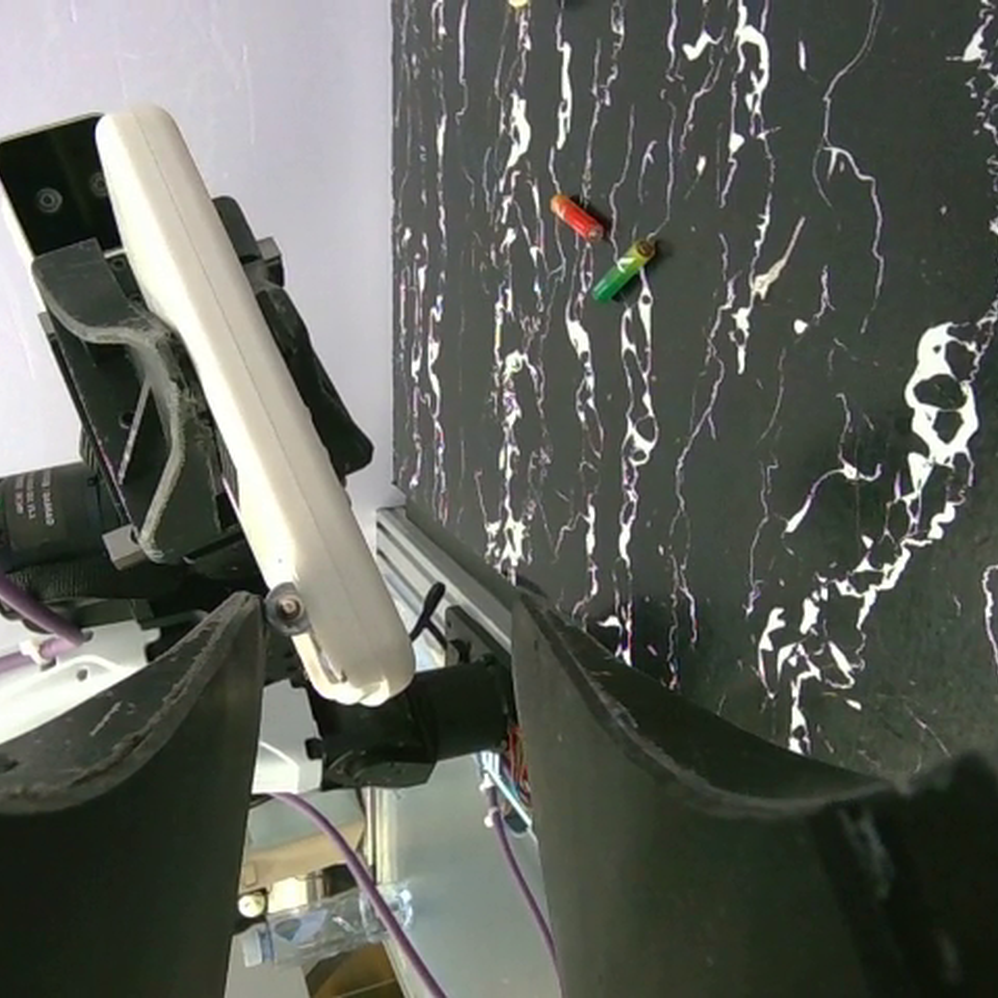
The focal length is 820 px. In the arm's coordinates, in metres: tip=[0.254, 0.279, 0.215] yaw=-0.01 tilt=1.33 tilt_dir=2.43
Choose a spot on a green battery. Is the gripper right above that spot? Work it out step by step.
Green battery: at (628, 265)
Spot straight below the gripper: (393, 613)
Offset right in the picture ≈ -0.214 m (measured in the arm's xy plane; from this camera angle, the point appears right of the landing spot)
Offset up in the picture ≈ 0.086 m
Picture right, in the arm's axes = (cos(yaw), sin(yaw)) = (cos(-0.01), sin(-0.01)) = (1.000, -0.010)
Picture up, in the arm's axes = (-sin(yaw), cos(yaw)) = (0.010, 1.000)
Move = offset right × picture right + offset up × picture up = -0.214 × (1.000, -0.010) + 0.086 × (0.010, 1.000) = (-0.213, 0.088) m
New position = tip + move = (0.254, 0.279) + (-0.213, 0.088) = (0.041, 0.367) m
Length of the move = √((-0.213)² + 0.088²) = 0.230 m
Lined up (within 0.02 m)? 0.230 ≥ 0.02, so no
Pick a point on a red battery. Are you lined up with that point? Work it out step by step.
Red battery: at (587, 227)
Spot straight below the gripper: (393, 613)
Offset right in the picture ≈ -0.252 m (measured in the arm's xy plane; from this camera angle, the point appears right of the landing spot)
Offset up in the picture ≈ 0.108 m
Picture right, in the arm's axes = (cos(yaw), sin(yaw)) = (cos(-0.01), sin(-0.01)) = (1.000, -0.010)
Picture up, in the arm's axes = (-sin(yaw), cos(yaw)) = (0.010, 1.000)
Move = offset right × picture right + offset up × picture up = -0.252 × (1.000, -0.010) + 0.108 × (0.010, 1.000) = (-0.251, 0.111) m
New position = tip + move = (0.254, 0.279) + (-0.251, 0.111) = (0.003, 0.390) m
Length of the move = √((-0.251)² + 0.111²) = 0.274 m
Lined up (within 0.02 m)? 0.274 ≥ 0.02, so no
